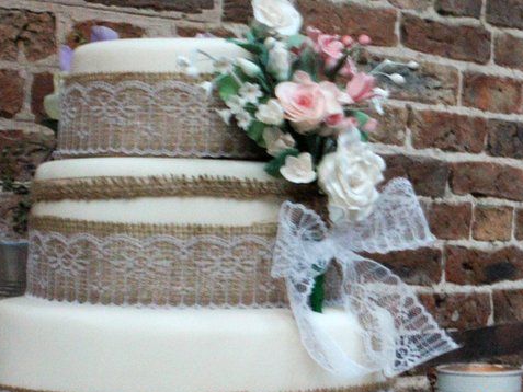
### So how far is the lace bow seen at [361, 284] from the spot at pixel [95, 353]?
about 0.2m

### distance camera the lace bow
about 1.3m

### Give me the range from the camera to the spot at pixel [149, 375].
about 1.2m

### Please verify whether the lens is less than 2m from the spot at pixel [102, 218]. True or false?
true

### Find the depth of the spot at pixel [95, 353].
about 1.2m

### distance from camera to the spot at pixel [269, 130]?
about 1.2m

